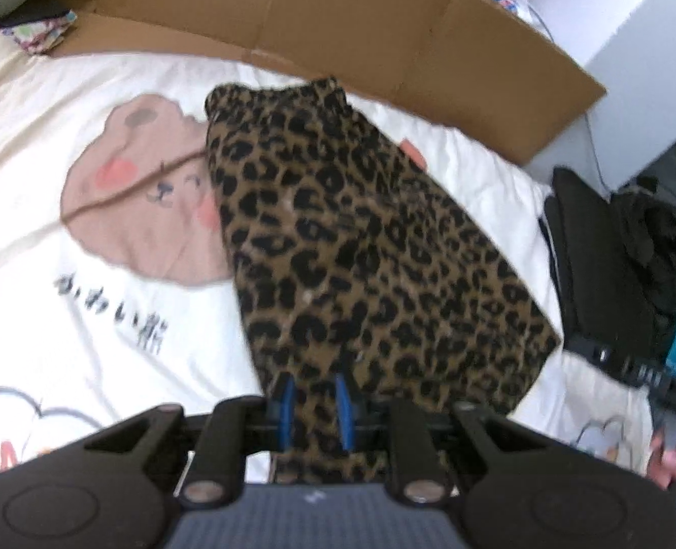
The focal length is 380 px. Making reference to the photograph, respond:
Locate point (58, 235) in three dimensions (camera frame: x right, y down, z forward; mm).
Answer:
(-214, -32, 231)

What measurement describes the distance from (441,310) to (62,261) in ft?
1.01

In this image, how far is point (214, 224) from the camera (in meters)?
0.28

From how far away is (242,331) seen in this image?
0.840 feet

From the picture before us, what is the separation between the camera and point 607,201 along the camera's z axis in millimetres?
513

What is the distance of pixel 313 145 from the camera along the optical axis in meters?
0.29

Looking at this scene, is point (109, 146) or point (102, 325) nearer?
point (102, 325)

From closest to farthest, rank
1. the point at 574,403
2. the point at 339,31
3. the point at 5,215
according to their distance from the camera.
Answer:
the point at 5,215, the point at 574,403, the point at 339,31

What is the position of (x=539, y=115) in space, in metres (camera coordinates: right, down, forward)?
(0.288, -0.226, 0.445)

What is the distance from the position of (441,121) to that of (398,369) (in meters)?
0.41

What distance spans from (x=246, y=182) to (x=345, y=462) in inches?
7.95

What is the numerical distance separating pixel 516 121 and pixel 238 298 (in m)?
0.47

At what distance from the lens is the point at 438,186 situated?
1.269ft

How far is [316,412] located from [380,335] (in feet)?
0.25

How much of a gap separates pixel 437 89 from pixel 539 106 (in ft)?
0.49

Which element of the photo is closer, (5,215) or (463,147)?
(5,215)

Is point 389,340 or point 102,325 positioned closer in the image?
point 102,325

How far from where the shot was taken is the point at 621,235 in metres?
0.48

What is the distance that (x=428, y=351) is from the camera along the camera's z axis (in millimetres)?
288

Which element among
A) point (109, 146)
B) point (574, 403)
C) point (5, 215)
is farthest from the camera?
point (574, 403)

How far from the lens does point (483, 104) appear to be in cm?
47.5

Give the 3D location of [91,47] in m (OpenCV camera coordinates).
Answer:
(-0.325, -0.310, 0.356)

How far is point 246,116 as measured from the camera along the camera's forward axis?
282 millimetres
